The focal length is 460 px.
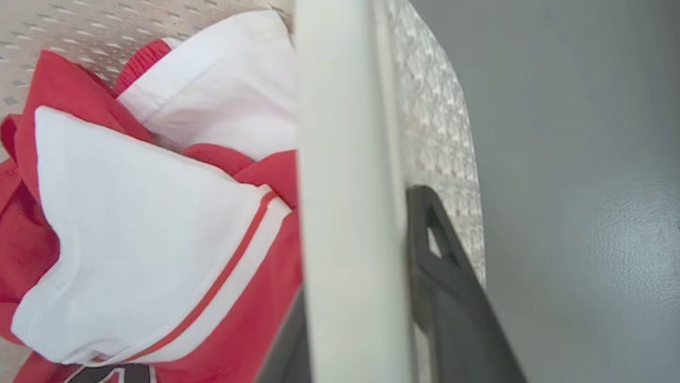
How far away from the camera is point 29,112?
21.4 centimetres

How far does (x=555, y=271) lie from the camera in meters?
0.177

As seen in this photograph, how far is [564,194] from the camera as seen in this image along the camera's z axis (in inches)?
6.91

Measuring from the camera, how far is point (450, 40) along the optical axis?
0.665ft

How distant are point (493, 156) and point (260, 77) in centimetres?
10.6

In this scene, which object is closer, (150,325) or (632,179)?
(632,179)

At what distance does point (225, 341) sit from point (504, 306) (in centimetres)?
11.6

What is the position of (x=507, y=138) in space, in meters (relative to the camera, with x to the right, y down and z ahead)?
(0.072, -0.023, 0.188)

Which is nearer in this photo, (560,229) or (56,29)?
(560,229)

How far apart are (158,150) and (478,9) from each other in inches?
6.11

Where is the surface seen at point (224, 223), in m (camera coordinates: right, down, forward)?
(-0.047, 0.013, 0.194)

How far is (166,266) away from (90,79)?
0.098 m

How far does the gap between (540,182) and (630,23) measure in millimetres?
71

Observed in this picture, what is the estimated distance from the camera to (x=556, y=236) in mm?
177

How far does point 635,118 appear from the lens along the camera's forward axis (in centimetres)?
16.2

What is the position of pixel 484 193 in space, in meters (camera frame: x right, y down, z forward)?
(0.064, 0.001, 0.193)

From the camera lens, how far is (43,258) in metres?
0.247

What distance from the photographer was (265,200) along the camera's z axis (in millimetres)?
187

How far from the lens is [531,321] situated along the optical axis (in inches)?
7.16

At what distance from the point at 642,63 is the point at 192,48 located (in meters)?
0.185
